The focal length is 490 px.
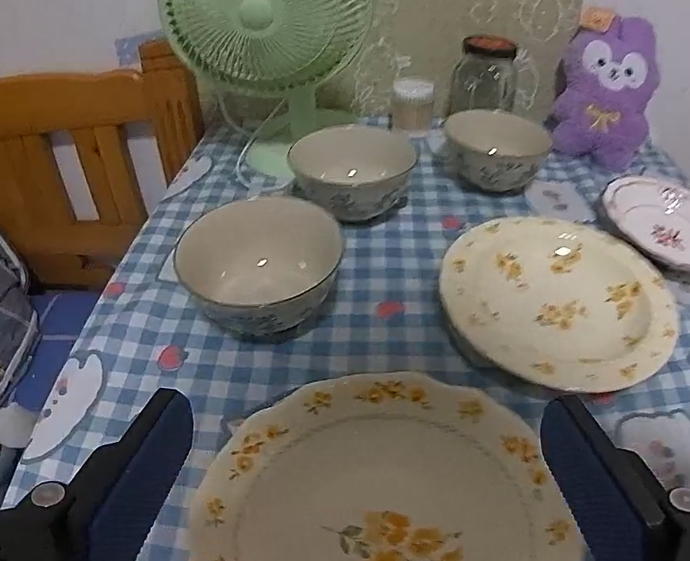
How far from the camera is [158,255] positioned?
464mm

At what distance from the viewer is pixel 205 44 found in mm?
427

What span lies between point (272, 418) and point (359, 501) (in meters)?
0.074

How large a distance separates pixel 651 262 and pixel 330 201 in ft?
1.102

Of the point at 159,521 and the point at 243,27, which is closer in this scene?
the point at 159,521

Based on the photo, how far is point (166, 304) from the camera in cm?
40.8

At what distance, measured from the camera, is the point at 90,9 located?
0.582 m

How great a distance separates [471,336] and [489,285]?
0.079 meters

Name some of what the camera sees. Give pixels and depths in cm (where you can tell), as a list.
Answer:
- scalloped yellow-flower plate (389, 539): 25.5 cm
- red flower (673, 235): 46.2 cm
- cotton-swab pot (413, 102): 59.8 cm
- green desk fan (270, 12): 39.4 cm
- purple plush (605, 87): 53.2 cm
- glass jar (484, 76)

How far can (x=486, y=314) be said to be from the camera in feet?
1.165

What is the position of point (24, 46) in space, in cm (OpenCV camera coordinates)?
(-53.8, -37.9, 61.2)

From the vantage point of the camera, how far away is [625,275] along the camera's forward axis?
38.8 centimetres

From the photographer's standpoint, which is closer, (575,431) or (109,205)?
(575,431)

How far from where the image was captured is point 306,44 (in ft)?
1.394

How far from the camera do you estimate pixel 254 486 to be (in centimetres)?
27.1

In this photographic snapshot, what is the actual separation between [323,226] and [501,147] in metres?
0.287

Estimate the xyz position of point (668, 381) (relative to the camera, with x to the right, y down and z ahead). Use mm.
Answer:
(258, 84, 324)

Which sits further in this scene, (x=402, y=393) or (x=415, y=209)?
(x=415, y=209)
